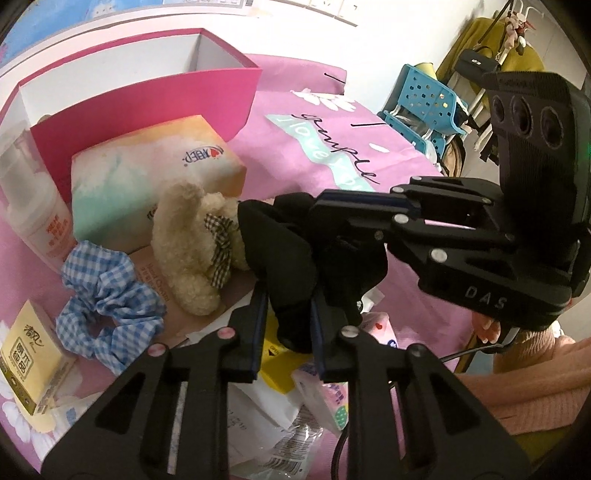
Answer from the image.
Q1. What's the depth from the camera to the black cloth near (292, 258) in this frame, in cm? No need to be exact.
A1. It's 11 centimeters away.

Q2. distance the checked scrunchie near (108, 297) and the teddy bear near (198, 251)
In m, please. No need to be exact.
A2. Approximately 0.06 meters.

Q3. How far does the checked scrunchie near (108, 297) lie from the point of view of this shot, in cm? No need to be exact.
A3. Roughly 9 centimeters from the viewpoint.

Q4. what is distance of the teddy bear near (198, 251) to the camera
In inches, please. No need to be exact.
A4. It's about 5 inches away.

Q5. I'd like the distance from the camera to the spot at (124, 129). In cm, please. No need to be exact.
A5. Maybe 13 centimeters.

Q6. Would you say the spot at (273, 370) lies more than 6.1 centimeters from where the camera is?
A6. Yes

